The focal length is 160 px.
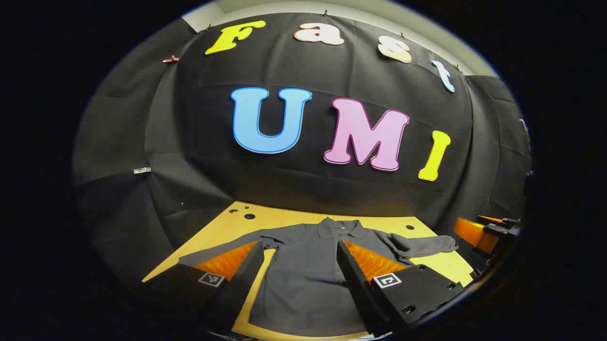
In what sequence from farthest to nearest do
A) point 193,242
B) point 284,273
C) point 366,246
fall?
point 366,246 > point 193,242 > point 284,273

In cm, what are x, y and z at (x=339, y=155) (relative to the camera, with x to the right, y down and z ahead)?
(15.0, -7.0, 62.5)

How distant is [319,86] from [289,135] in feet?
0.853

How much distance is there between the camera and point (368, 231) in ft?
2.009

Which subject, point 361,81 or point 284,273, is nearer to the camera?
point 284,273

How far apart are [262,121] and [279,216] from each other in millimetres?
496

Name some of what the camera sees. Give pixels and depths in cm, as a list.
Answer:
- yellow table [244, 217]: 64.6 cm

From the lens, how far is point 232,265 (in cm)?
9.1

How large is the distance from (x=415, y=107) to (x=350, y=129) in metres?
0.356

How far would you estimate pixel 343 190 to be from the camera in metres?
0.696

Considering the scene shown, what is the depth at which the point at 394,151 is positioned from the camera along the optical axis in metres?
0.593

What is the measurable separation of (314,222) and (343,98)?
63.1 centimetres

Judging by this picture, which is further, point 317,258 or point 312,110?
point 312,110

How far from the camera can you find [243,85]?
533 mm

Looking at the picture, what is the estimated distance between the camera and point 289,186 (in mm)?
715

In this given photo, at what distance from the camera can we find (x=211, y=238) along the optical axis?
17.56 inches

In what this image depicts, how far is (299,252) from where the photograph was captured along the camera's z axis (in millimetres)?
462

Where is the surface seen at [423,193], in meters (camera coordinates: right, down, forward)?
(0.672, 0.141, 0.668)
